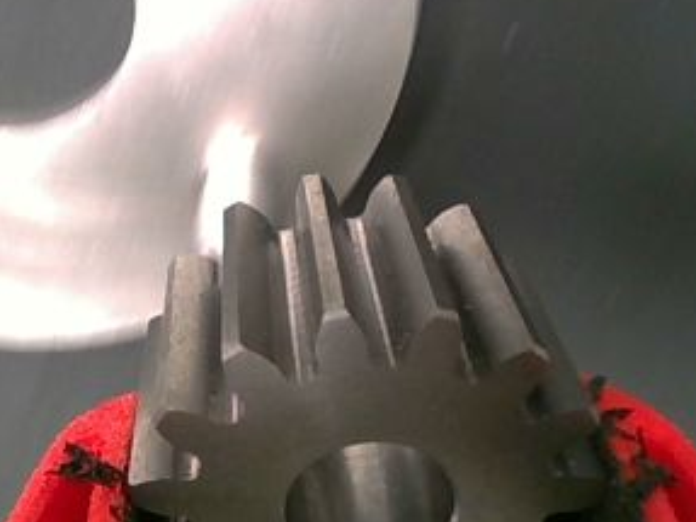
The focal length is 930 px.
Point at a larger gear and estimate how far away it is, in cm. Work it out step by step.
Location: (442, 438)
Endpoints: (135, 451), (578, 385)
Apparent size = √((578 - 135)² + (451 - 385)²) = 448 px
Actual size ≈ 3.9 cm
Depth = focal length × actual size / apparent size = 930 × 3.9 / 448 = 8.1 cm
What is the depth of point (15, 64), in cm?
15.5
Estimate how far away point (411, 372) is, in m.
0.076
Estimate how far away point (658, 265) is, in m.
0.172
